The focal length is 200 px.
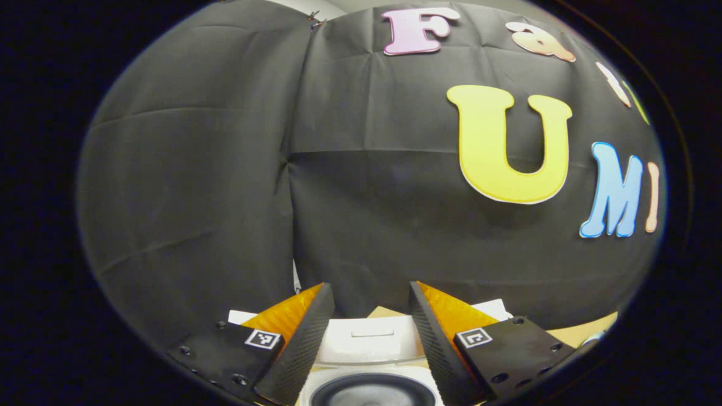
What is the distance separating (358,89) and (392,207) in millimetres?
438

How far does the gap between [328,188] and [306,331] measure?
561 millimetres

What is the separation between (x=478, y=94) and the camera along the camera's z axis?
1.196ft

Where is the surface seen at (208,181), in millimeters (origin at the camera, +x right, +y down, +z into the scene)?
(-434, -66, 436)

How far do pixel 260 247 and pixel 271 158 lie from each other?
34.1 centimetres

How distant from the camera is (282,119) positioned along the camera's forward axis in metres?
0.616

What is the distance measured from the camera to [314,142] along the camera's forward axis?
626 mm

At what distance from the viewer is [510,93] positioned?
1.062 ft

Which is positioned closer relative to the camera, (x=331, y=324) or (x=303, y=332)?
(x=303, y=332)

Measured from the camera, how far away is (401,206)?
1.729 ft

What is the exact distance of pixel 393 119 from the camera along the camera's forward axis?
0.501m

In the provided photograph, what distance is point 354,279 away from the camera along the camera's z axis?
2.048ft

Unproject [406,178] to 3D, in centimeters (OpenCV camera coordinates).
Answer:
(12.1, -7.3, 50.8)

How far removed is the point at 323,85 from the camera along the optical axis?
0.601 meters

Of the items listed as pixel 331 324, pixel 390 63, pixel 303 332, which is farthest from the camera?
pixel 390 63

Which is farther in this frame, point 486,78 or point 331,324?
point 486,78

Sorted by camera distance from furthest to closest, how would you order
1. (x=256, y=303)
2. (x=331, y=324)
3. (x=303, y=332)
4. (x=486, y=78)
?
(x=256, y=303) > (x=486, y=78) > (x=331, y=324) > (x=303, y=332)

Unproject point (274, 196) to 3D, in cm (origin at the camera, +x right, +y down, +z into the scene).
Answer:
(-29.5, -2.4, 62.8)

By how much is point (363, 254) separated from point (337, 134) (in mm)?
434

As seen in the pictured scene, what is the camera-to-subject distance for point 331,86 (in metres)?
0.585

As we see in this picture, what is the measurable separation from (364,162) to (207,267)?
59.7 cm

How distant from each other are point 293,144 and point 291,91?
250 millimetres

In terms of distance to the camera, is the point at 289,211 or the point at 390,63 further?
the point at 289,211
